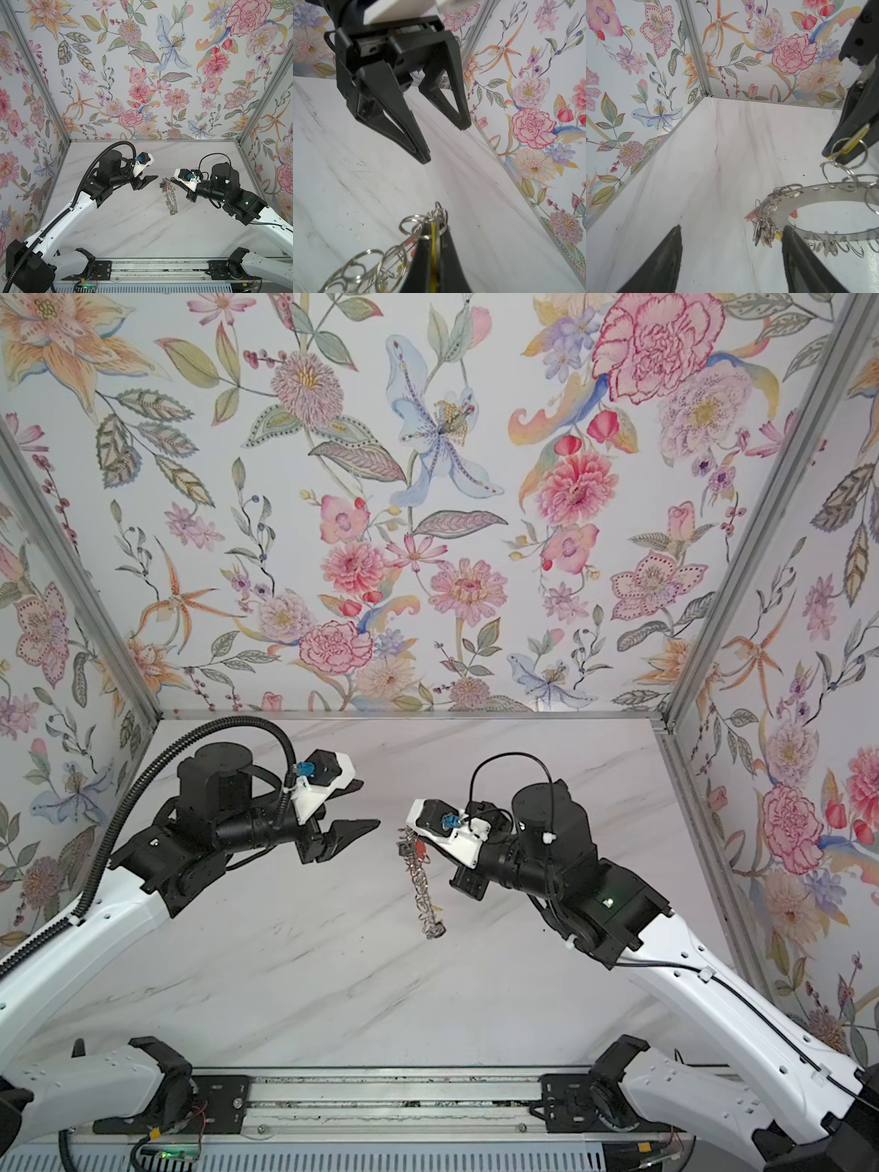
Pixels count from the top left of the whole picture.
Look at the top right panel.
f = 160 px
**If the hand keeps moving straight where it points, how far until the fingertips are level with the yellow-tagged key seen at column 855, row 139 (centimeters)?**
2.5

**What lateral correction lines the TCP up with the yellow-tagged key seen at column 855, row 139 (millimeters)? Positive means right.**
74

